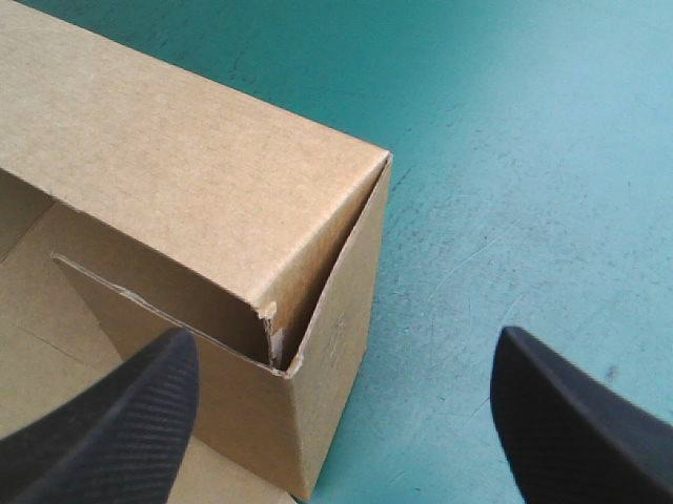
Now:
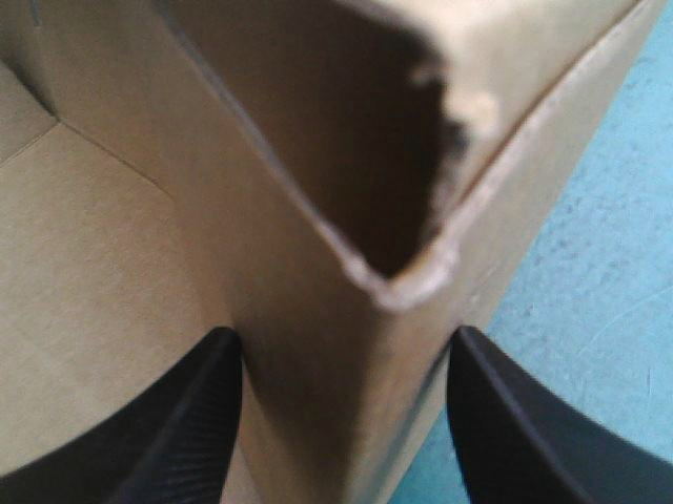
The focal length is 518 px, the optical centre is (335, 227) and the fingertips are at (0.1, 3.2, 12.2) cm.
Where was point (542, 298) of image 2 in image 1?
[403, 270]
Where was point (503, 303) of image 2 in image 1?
[380, 276]
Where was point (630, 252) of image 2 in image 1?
[455, 233]
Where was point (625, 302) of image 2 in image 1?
[453, 264]
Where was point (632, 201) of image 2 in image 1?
[454, 200]
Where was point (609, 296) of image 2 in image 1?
[444, 262]
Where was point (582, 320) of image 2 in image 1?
[429, 279]
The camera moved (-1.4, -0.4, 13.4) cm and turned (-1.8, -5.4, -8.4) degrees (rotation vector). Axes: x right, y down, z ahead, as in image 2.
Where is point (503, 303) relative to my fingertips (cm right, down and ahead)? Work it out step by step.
Same point in image 1: (380, 276)
Lens distortion: small
Without the rotation = (380, 276) rotated by (1.8, 5.4, 8.4) degrees = (423, 270)
Parallax in x = 423 - 503 = -80 px
Pixels from centre = 423 - 335 = 88 px
Depth = (focal length * move right - pixels from centre * move ahead) / parallax = (518 * (-1.4) - 88 * 13.4) / (-80) = (-725.2 - 1179.2) / (-80) = -1904.4 / (-80) = 23.8 cm
Right of the camera = (x - centre x) * depth / focal length = (503 - 335) * 23.8 / 518 = 7.7 cm
Down from the camera = (y - centre y) * depth / focal length = (303 - 227) * 23.8 / 518 = 3.5 cm
From the fingertips = (right, down, depth) - fingertips = (7.7, 3.5, 23.8) - (0.1, 3.2, 12.2) = (7.6, 0.3, 11.6) cm
Between the fingers? no
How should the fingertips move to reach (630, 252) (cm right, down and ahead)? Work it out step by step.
Same point in image 1: (455, 233)
Lens distortion: small
Without the rotation = (455, 233) rotated by (1.8, 5.4, 8.4) degrees = (506, 238)
Parallax in x = 506 - 630 = -124 px
Pixels from centre = 506 - 335 = 171 px
Depth = (focal length * move right - pixels from centre * move ahead) / parallax = (518 * (-1.4) - 171 * 13.4) / (-124) = (-725.2 - 2291.4) / (-124) = -3016.6 / (-124) = 24.3 cm
Right of the camera ~ 13.6 cm
Down from the camera ~ 1.2 cm
From the fingertips = (right, down, depth) - fingertips = (13.6, 1.2, 24.3) - (0.1, 3.2, 12.2) = (13.5, -2.0, 12.1) cm
Between the fingers? no
